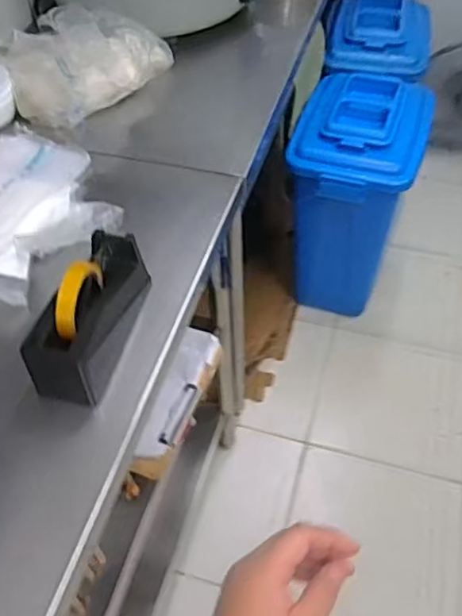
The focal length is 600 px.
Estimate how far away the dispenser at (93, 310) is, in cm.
72.4
